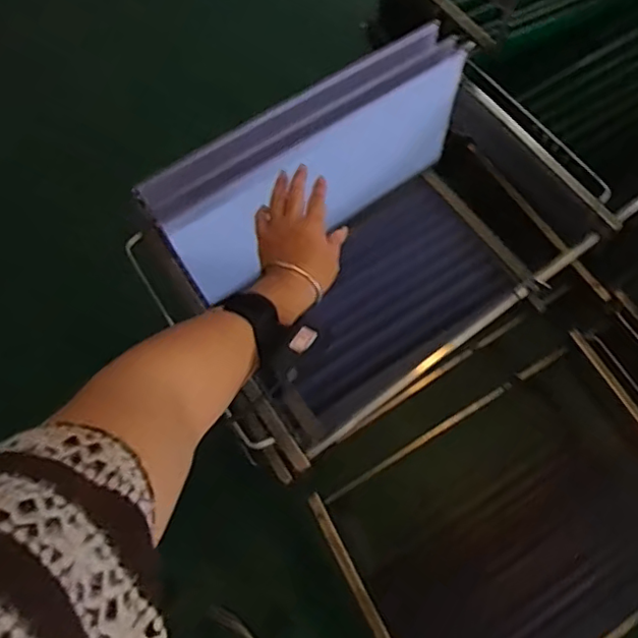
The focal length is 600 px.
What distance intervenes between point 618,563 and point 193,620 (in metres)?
0.647

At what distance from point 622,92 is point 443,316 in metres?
0.513

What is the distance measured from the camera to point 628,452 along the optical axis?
934 millimetres

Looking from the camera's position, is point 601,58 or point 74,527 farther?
point 601,58

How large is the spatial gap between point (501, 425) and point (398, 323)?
0.839 feet

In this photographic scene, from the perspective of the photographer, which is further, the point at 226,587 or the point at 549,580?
the point at 226,587

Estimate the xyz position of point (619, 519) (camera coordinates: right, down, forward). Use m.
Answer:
(0.452, 0.299, 0.907)

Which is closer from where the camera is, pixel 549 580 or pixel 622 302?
pixel 549 580

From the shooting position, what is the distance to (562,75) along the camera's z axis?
990mm

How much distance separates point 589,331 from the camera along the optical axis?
3.394 ft

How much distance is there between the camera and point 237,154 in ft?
2.484

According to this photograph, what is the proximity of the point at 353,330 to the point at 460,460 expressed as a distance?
296 millimetres

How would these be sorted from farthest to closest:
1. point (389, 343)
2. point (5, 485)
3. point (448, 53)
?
point (389, 343), point (448, 53), point (5, 485)

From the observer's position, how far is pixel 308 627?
104.2 centimetres

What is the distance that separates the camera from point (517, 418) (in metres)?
1.021

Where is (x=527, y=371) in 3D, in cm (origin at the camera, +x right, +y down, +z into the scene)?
(36.3, 9.0, 103.3)

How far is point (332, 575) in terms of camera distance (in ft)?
3.444

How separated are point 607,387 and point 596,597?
0.312 meters

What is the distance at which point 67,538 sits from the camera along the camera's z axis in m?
0.251

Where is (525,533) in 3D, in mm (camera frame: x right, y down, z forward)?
(297, 303, 879)

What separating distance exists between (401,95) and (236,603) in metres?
0.828

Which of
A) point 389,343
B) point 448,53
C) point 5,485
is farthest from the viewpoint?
point 389,343

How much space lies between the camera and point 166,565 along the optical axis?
1010 mm
